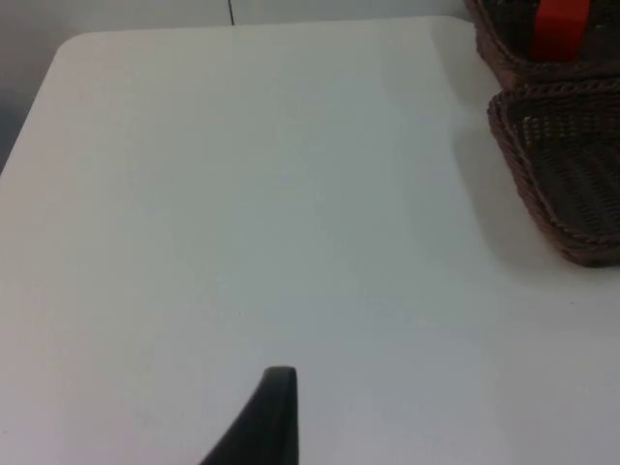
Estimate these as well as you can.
Query: depth from camera for the spot at pixel (129, 80)
Roughly is fine. Answer in a sentence.
Result: In this image, the depth of the spot at pixel (129, 80) is roughly 69 centimetres.
Query: What depth would a depth sensor at the camera report for the spot at pixel (569, 149)? Roughly is fine. Answer in a sentence.
Result: Looking through the camera, the spot at pixel (569, 149) is about 56 centimetres away.
Query: Camera distance of the spot at pixel (604, 41)? Roughly is fine. Answer in a sentence.
Result: Looking through the camera, the spot at pixel (604, 41) is about 67 centimetres away.
